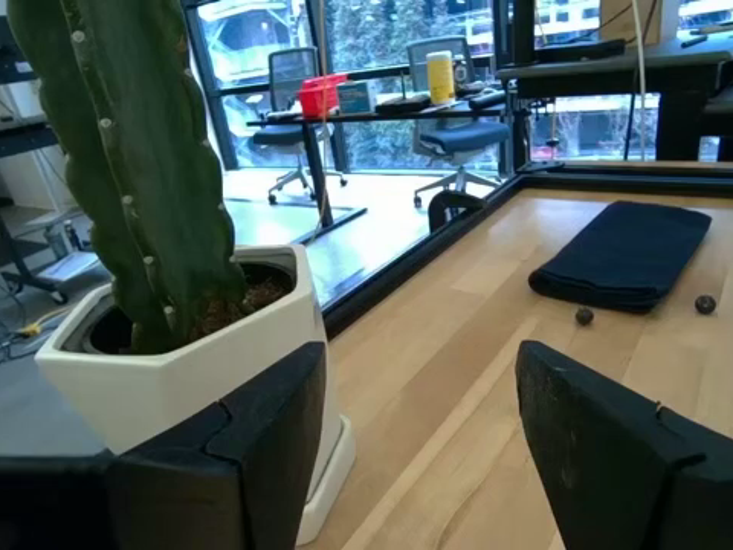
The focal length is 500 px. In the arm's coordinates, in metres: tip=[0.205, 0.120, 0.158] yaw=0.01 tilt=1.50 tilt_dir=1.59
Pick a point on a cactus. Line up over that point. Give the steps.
Cactus: pixel (106, 51)
Spot straight below the gripper: below the image
Offset right in the image ≈ -0.110 m
Offset up in the image ≈ 0.120 m
Image right, in the arm's axes = (cos(yaw), sin(yaw)) = (cos(0.01), sin(0.01)) = (1.000, 0.010)
Image up, in the arm's axes = (-sin(yaw), cos(yaw)) = (-0.010, 1.000)
Move = offset right × image right + offset up × image up = -0.110 × (1.000, 0.010) + 0.120 × (-0.010, 1.000) = (-0.111, 0.119) m
New position = tip + move = (0.205, 0.120) + (-0.111, 0.119) = (0.094, 0.239) m
Distance to move = √((-0.111)² + 0.119²) = 0.163 m
Lined up already (within 0.02 m)? 0.163 ≥ 0.02, so no
